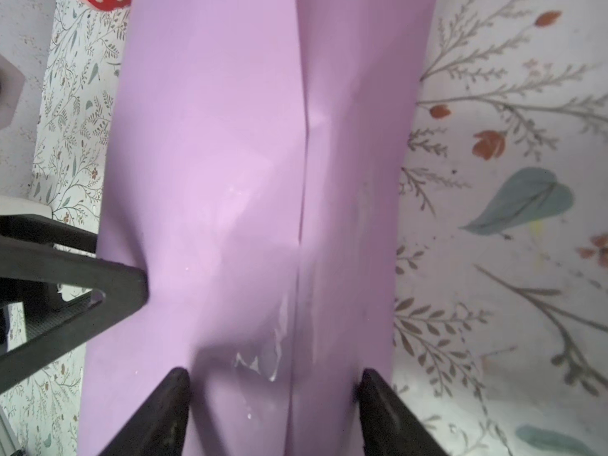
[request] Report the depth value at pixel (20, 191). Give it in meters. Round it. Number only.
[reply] 0.47
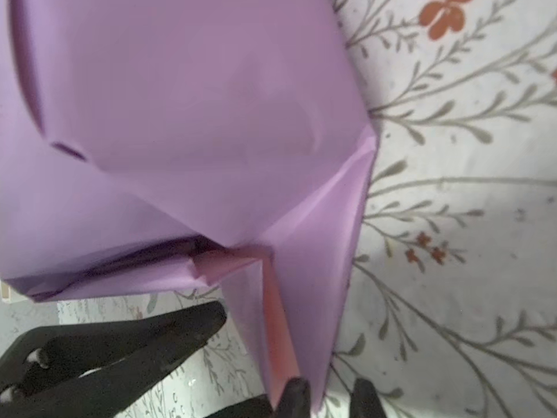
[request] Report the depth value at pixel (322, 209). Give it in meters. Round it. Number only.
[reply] 0.13
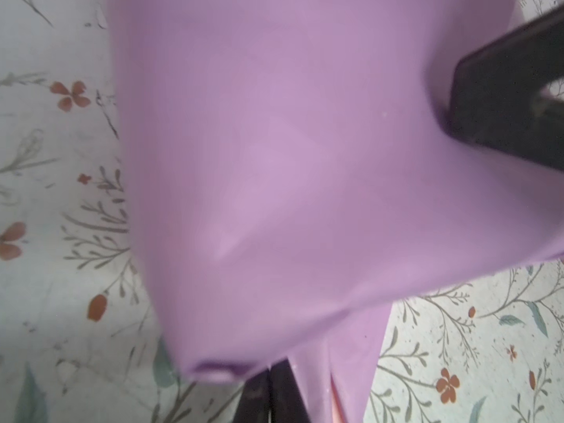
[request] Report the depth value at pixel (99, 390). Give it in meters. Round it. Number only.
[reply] 0.08
